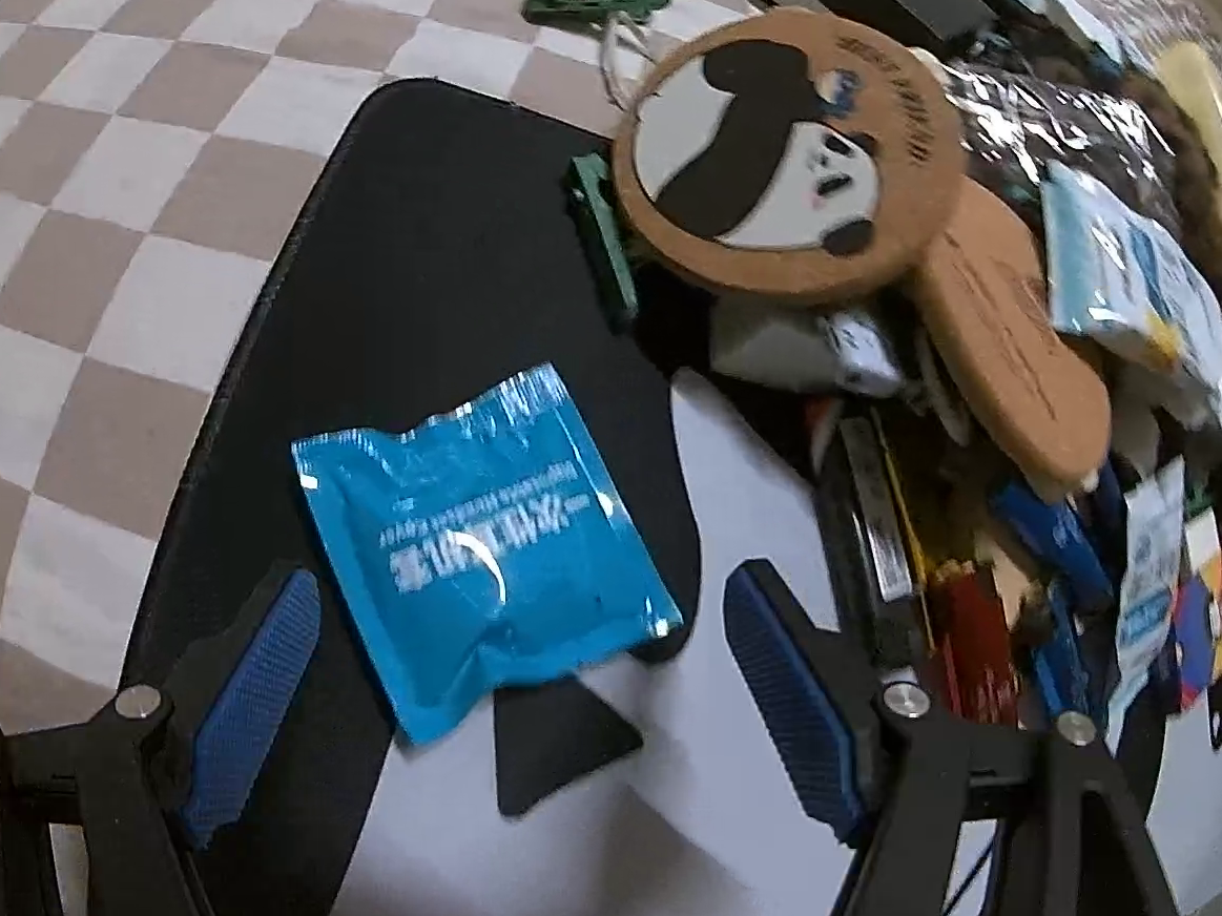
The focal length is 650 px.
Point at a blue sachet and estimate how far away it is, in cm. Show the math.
Location: (483, 545)
Edge pixels: (346, 599), (611, 479)
Apparent size = sqrt((611 - 346)^2 + (599 - 479)^2) = 291 px
True size ≈ 6.3 cm
Distance from the camera = focal length * true size / apparent size = 650 * 6.3 / 291 = 14.1 cm
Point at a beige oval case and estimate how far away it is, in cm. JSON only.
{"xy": [787, 157], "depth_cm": 14.4}
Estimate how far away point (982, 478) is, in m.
0.150
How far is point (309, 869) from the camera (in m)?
0.109
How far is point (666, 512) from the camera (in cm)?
15.3
